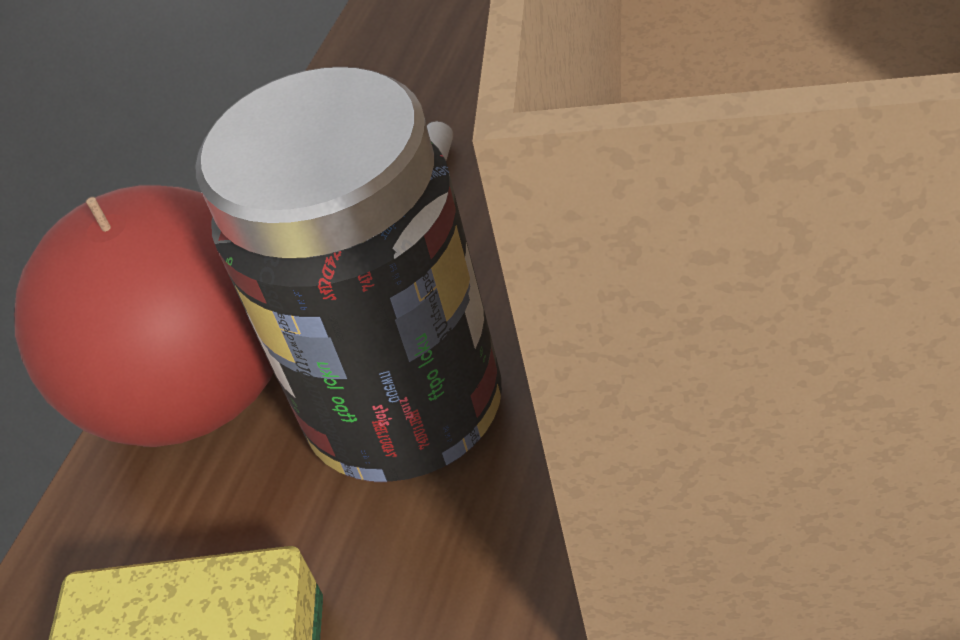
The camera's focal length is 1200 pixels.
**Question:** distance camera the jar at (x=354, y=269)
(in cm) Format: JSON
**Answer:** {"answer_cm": 27.4}

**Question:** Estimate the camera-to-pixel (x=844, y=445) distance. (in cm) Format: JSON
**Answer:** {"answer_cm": 20.8}

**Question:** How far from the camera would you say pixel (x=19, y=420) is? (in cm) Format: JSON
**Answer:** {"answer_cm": 163.3}

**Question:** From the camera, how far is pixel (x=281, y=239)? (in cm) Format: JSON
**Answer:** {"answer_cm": 26.7}

